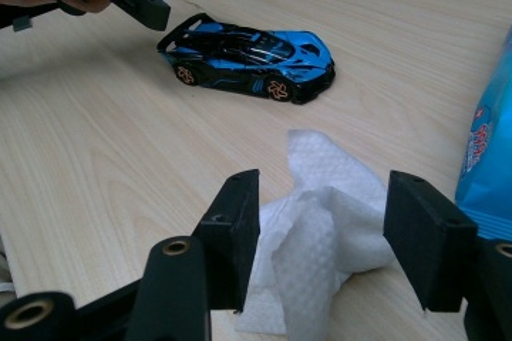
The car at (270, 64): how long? 155 mm
